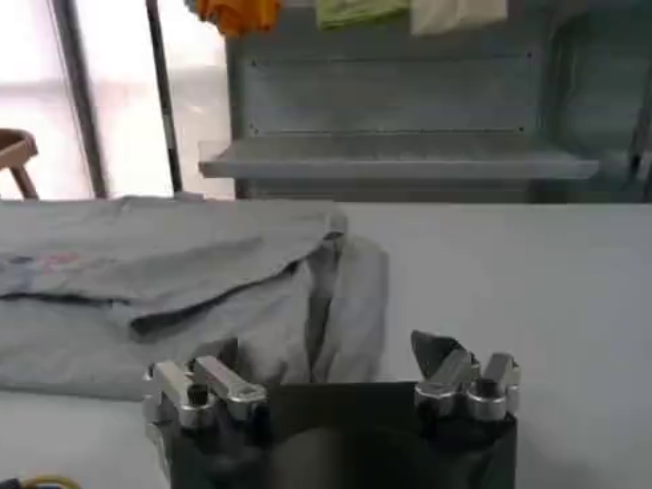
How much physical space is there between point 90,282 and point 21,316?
0.164 feet

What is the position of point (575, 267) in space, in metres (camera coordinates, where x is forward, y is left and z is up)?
(0.337, -0.190, -0.018)

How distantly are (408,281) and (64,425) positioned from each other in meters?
0.226

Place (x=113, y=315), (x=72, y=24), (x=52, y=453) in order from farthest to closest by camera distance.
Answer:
(x=72, y=24) → (x=113, y=315) → (x=52, y=453)

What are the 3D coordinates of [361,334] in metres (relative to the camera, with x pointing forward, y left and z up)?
(0.257, -0.021, -0.052)

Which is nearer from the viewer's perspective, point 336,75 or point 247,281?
point 247,281

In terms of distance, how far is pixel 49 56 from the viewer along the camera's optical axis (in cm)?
165.6

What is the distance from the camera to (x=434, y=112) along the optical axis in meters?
1.314

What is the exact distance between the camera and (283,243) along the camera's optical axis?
1.241 feet

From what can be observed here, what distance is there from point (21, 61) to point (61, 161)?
0.392m

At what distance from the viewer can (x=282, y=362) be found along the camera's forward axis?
8.96 inches

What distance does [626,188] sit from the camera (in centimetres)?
87.6

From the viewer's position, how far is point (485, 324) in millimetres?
265

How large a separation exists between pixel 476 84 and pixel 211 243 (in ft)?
3.741

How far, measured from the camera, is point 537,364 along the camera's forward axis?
0.751ft

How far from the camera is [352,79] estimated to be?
1305 mm

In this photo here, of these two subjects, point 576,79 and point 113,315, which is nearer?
point 113,315

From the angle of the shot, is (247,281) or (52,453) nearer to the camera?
(52,453)

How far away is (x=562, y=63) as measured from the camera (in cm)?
119.2

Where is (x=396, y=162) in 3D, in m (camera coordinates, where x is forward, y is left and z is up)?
(0.997, -0.157, 0.183)

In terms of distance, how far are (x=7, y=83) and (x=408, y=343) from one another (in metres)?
2.091

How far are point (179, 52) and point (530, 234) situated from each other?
150.6 cm

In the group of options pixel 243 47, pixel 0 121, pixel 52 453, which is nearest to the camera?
pixel 52 453
